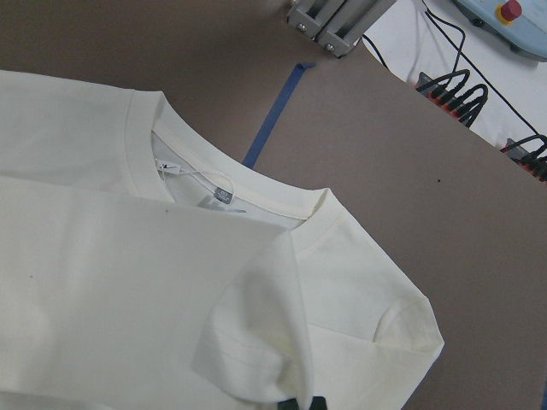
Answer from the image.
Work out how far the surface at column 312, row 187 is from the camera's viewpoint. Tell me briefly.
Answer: Depth: 0.362 m.
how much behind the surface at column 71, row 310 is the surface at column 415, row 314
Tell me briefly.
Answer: Estimated 0.114 m.
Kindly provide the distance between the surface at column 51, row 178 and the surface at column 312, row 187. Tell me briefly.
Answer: About 0.209 m.
